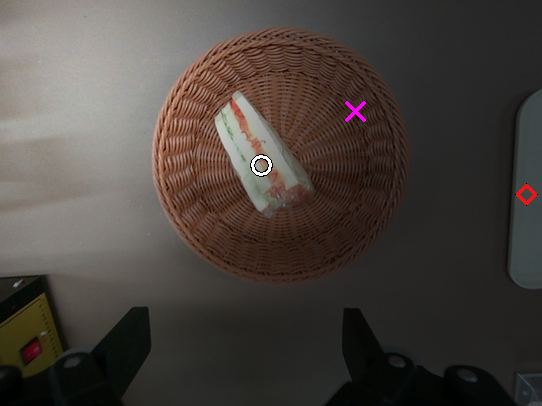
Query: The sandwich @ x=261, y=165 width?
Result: Around 5.5 cm.
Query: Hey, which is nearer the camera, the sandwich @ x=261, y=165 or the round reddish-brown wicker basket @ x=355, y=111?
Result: The sandwich.
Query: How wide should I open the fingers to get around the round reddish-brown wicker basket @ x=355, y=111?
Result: Around 29.0 cm.
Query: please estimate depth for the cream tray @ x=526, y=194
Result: Around 42.4 cm.
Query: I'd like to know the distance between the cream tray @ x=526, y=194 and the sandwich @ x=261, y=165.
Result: Around 35.9 cm.
